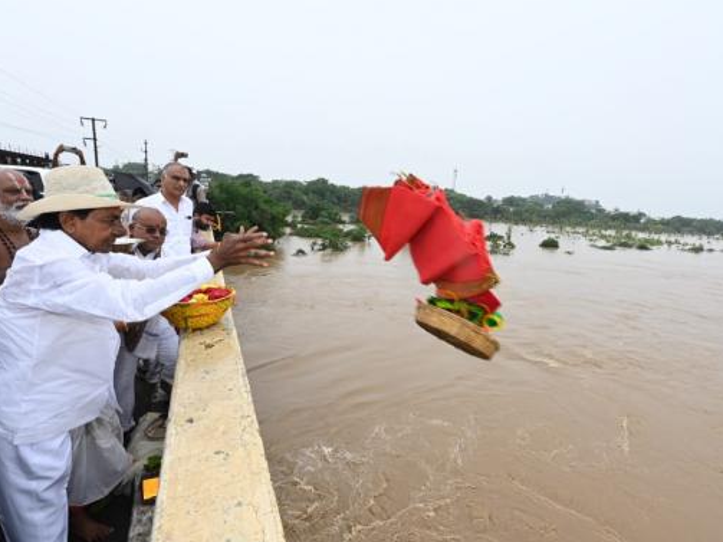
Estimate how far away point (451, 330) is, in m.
1.686
